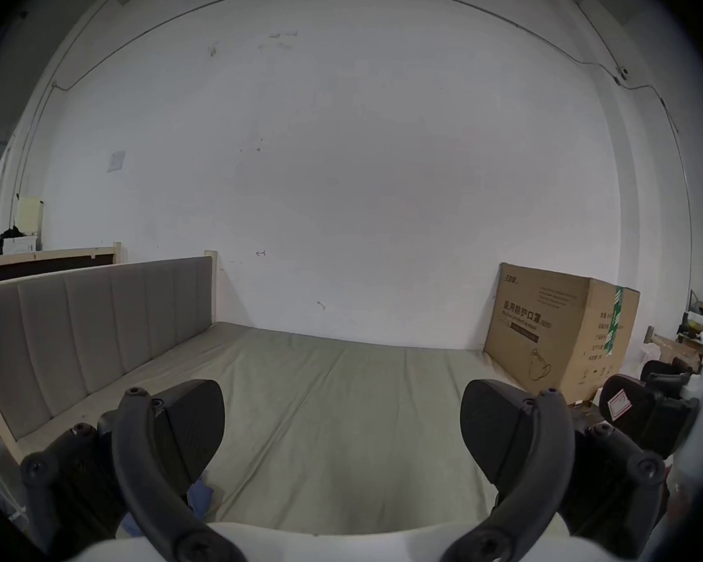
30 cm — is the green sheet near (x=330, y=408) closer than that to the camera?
no
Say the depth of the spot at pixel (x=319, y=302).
Its depth is about 114.7 cm.
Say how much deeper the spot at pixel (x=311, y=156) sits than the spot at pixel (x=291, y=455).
It's 62.8 cm farther away.
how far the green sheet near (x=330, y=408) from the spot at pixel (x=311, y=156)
Roughly 108.0 cm in a straight line.
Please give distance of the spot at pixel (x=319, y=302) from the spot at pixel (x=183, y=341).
They're about 67.2 cm apart.
